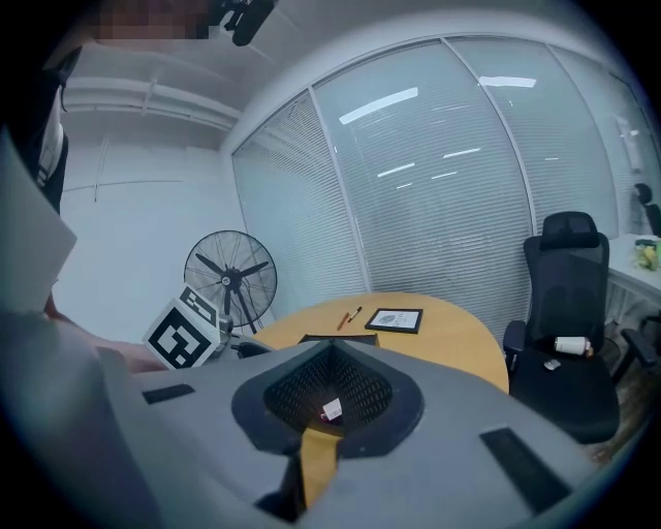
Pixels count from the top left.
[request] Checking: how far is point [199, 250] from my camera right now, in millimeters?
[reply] 992 mm
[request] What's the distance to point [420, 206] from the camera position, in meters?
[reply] 0.776 m
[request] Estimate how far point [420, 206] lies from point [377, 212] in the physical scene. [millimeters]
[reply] 253 mm
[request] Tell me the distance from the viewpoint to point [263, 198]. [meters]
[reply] 1.254 m
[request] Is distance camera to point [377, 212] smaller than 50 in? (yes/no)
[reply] yes
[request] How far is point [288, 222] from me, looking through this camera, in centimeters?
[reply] 118.7 cm
